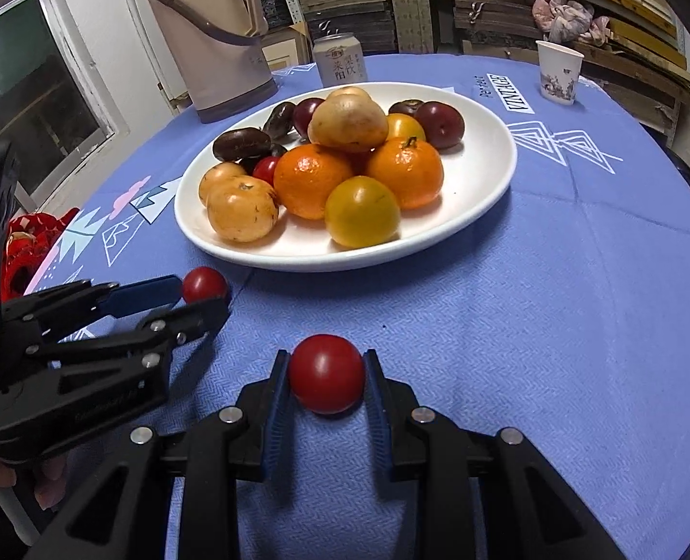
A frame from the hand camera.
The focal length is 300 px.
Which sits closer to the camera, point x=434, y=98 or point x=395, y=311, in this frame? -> point x=395, y=311
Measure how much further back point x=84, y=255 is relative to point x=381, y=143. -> roughly 4.1 inches
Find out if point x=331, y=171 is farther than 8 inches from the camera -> no
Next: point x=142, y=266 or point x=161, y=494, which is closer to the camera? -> point x=161, y=494
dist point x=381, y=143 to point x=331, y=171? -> roughly 1.3 inches
